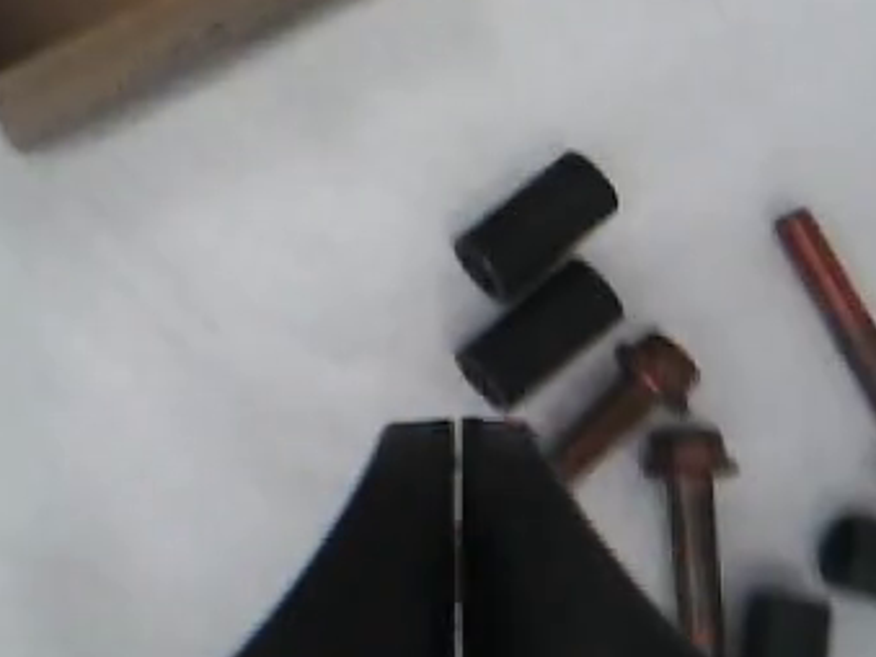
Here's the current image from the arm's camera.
depth reading for the sleeves: 27.6 centimetres.
longest extent of the sleeves: 3.7 centimetres.
the sleeves est. width: 1.8 centimetres.
